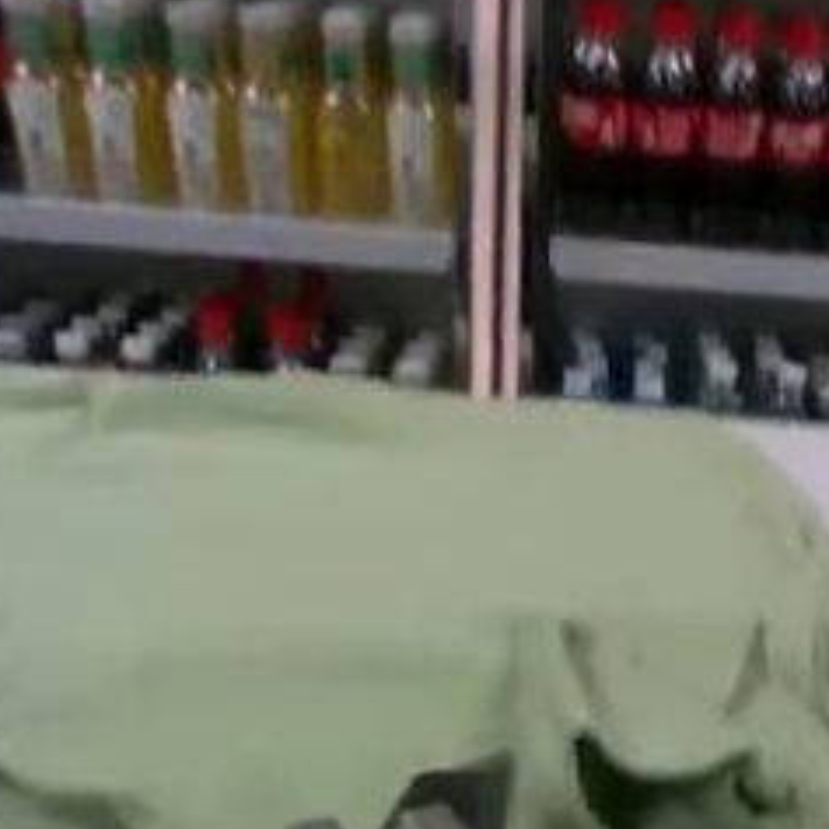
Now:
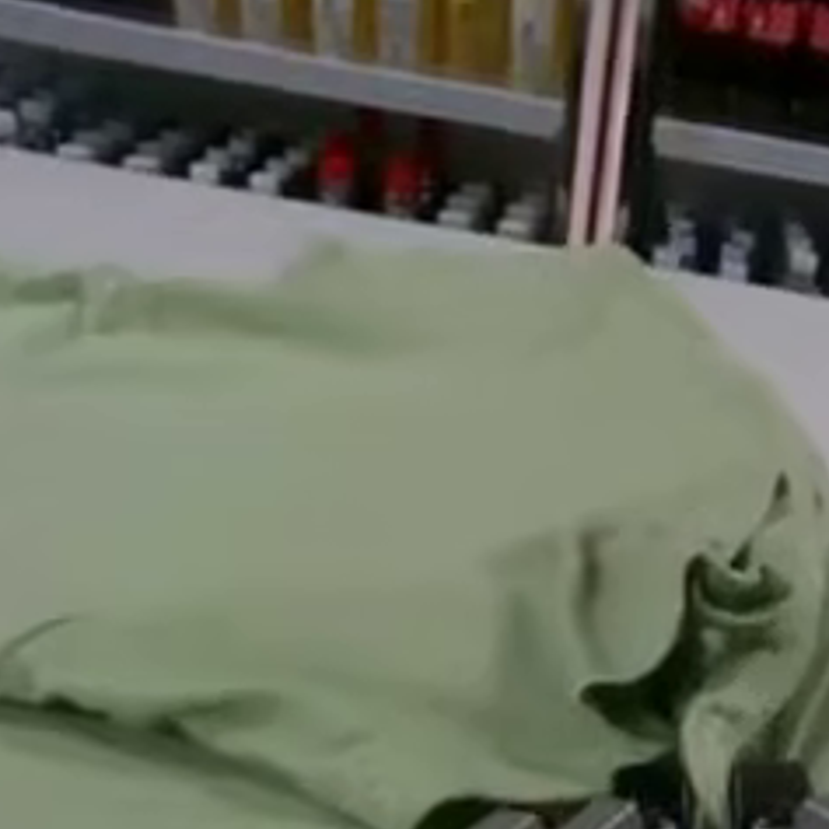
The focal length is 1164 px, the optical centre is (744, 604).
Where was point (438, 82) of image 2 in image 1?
[317, 226]
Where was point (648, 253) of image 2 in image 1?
[559, 378]
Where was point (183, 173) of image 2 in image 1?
[48, 344]
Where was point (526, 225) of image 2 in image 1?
[425, 363]
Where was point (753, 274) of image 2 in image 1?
[670, 391]
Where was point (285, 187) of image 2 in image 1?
[162, 349]
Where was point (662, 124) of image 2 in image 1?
[559, 246]
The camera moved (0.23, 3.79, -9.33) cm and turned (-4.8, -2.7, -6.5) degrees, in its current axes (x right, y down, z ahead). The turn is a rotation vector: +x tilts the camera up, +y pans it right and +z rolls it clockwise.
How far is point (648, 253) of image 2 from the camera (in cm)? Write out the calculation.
Match in image 1: (559, 378)
Lens distortion: small
With the camera's turn undone = (559, 378) rotated by (4.8, 2.7, 6.5) degrees = (644, 260)
Disparity in y = 260 - 253 = 7 px, too small to triangulate
Depth ≈ 139.2 cm
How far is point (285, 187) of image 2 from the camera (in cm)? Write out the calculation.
Match in image 1: (162, 349)
Lens distortion: small
With the camera's turn undone = (162, 349) rotated by (4.8, 2.7, 6.5) degrees = (254, 190)
Disparity in x = 254 - 285 = -31 px
Pixels from centre = 254 - 744 = -490 px
Depth = (focal length · move right - pixels from centre · move ahead) / disparity = (1164 · 0.23 - (-490) · (-9.33)) / (-31) = (267.72 - 4571.7) / (-31) = -4303.98 / (-31) = 138.8 cm
